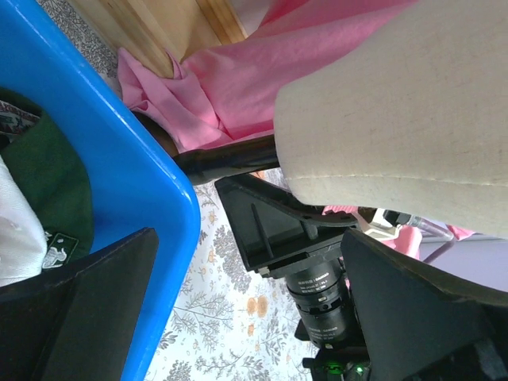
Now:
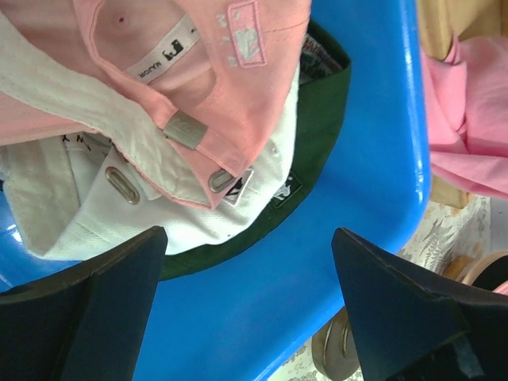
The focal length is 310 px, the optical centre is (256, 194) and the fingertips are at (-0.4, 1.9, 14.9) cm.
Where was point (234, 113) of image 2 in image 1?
out of view
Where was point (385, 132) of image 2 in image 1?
[123, 158]
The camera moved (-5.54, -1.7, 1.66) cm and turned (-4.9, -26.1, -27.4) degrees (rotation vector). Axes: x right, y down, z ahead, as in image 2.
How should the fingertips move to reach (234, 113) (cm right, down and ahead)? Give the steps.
Match in image 1: out of view, so can't triangulate
Depth ~ 19.7 cm
Right of the camera = (x - centre x) * depth / focal length = (234 - 256) * 19.7 / 310 = -1.4 cm
Down from the camera = (y - centre y) * depth / focal length = (113 - 194) * 19.7 / 310 = -5.1 cm
Offset = (right, down, depth) - fingertips = (-1.4, -5.1, 19.7) - (-0.4, 1.9, 14.9) = (-1.0, -7.0, 4.8) cm
Between the fingers? no
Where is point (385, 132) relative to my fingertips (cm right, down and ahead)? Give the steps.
Match in image 1: (123, 158)
Lens distortion: small
Without the rotation = (123, 158) rotated by (4.9, 26.1, 27.4) degrees = (301, 112)
Parallax in x = 301 - 385 = -84 px
Pixels from centre = 301 - 256 = 45 px
Depth = (focal length * move right - pixels from centre * move ahead) / parallax = (310 * (-5.54) - 45 * 1.66) / (-84) = (-1717.4 - 74.7) / (-84) = -1792.1 / (-84) = 21.3 cm
Right of the camera = (x - centre x) * depth / focal length = (385 - 256) * 21.3 / 310 = 8.9 cm
Down from the camera = (y - centre y) * depth / focal length = (132 - 194) * 21.3 / 310 = -4.3 cm
Offset = (right, down, depth) - fingertips = (8.9, -4.3, 21.3) - (-0.4, 1.9, 14.9) = (9.3, -6.2, 6.4) cm
Between the fingers? no
